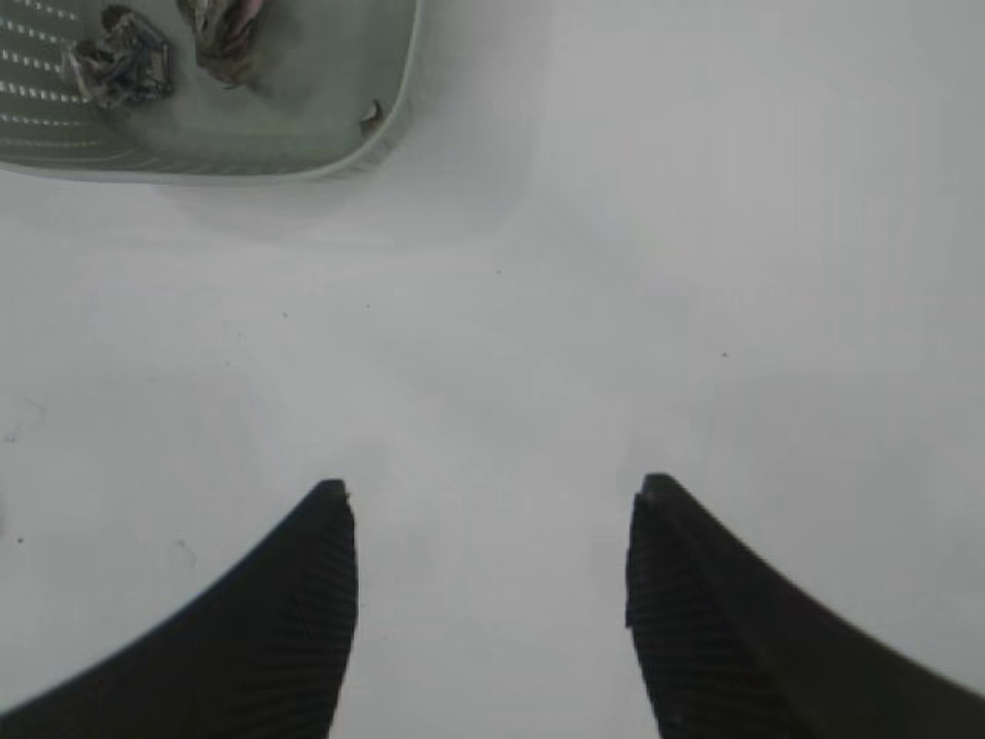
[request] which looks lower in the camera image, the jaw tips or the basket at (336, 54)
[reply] the jaw tips
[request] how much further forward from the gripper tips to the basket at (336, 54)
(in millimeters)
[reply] about 224 millimeters
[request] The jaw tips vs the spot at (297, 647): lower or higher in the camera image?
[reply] higher
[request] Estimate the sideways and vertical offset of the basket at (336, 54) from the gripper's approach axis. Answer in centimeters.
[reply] left by 5.6 centimeters and up by 5.2 centimeters
